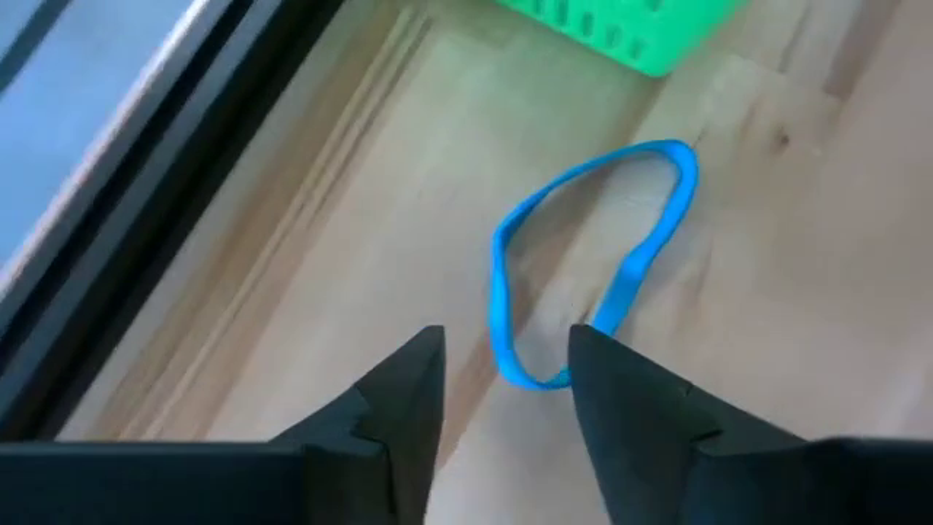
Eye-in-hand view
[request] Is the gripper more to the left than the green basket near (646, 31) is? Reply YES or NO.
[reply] YES
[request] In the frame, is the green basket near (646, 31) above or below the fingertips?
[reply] above
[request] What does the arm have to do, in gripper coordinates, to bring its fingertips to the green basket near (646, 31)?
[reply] right: 3.0 cm, then up: 6.9 cm, then forward: 2.1 cm
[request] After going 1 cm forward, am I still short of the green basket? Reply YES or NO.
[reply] YES
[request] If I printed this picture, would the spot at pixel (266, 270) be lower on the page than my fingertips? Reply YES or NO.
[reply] NO
